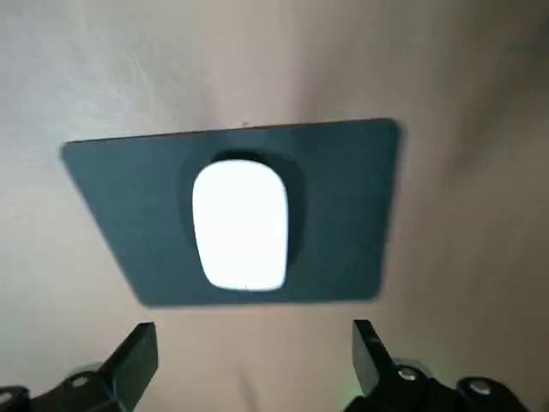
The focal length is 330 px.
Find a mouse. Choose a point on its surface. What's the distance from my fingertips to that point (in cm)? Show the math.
Where the fingertips would meet: pixel (257, 323), depth ≈ 15.6 cm
Mouse: pixel (238, 195), depth ≈ 18.8 cm
Ahead = object depth − fingertip depth = 18.8 − 15.6 = 3.2 cm
Right of the fingertips ≈ -1.2 cm
Down from the fingertips ≈ -6.1 cm
Distance = √(ahead² + right² + down²) = √(3.2² + (-1.2)² + (-6.1)²) = 7.0 cm
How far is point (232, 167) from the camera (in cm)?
18.1
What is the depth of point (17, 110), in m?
0.177
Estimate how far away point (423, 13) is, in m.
0.145
